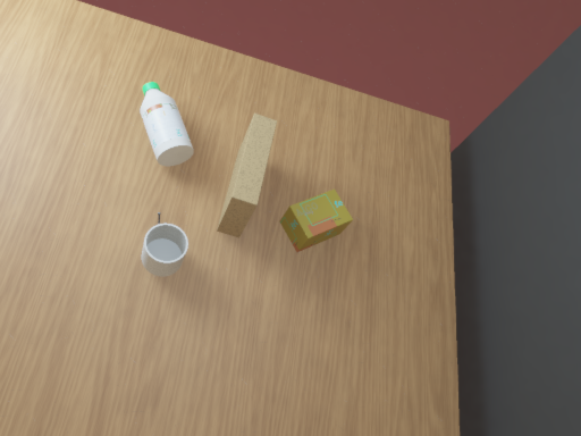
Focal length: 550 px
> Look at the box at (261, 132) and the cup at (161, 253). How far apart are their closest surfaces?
0.071 m
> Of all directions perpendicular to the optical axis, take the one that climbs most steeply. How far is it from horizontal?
33°
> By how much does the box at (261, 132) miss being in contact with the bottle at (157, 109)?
0.076 m
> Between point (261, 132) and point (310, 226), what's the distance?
0.177 m
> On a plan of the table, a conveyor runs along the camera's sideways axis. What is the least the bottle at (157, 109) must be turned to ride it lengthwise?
67°
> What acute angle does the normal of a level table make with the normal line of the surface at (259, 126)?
0°
